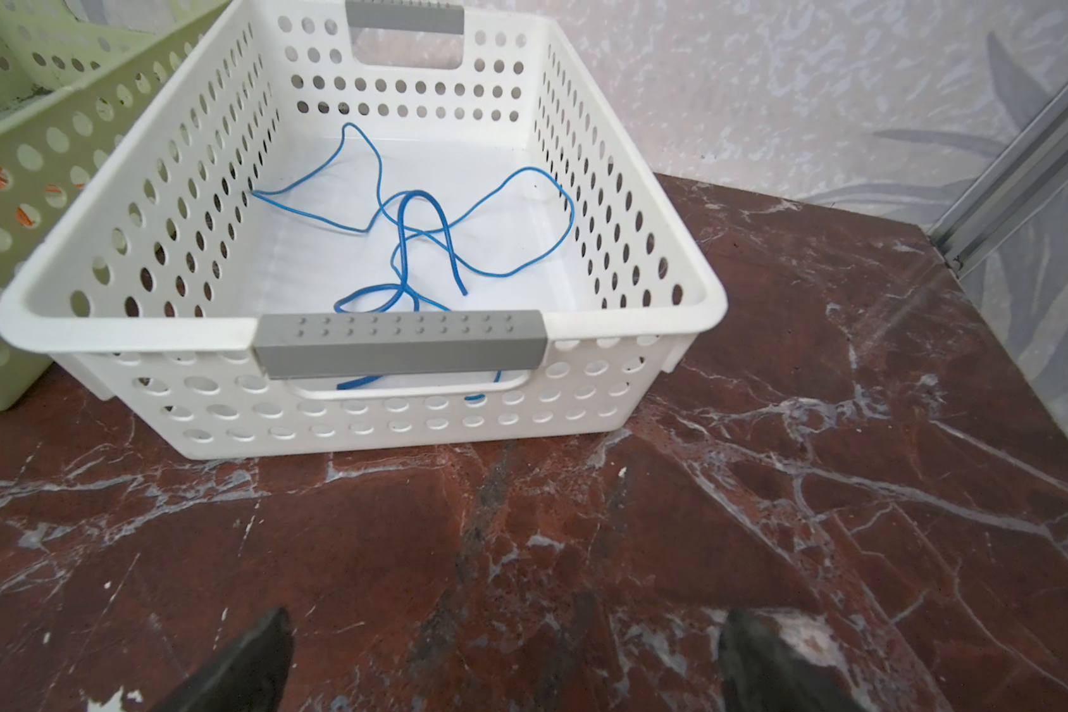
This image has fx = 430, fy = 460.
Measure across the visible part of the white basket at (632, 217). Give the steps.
Real span ≈ 21.0 cm
Edges: (43, 241), (668, 201)
Apparent span = √((668 - 43)² + (241 - 201)²) = 626 px
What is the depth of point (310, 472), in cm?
18.1
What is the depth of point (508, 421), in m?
0.181
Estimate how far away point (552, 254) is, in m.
0.275
